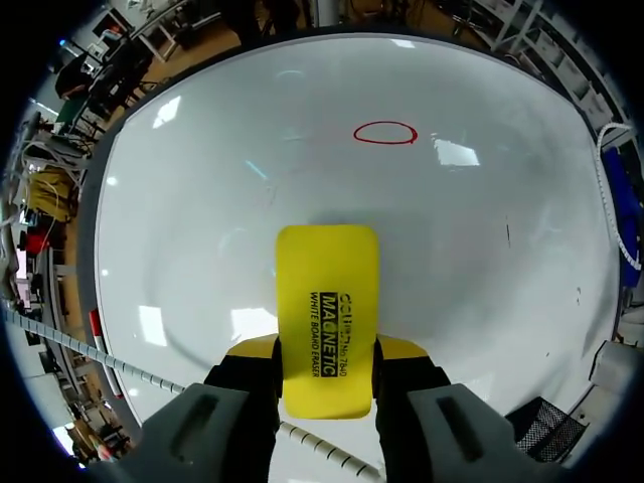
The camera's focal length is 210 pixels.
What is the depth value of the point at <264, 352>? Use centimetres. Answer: 7.9 cm
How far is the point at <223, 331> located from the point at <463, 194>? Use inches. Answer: 7.6 in
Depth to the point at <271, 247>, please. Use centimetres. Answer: 13.0 cm
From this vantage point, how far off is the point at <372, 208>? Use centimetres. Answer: 12.7 cm
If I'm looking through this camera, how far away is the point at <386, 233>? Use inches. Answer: 4.9 in
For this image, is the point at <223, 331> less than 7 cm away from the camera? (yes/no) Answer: no
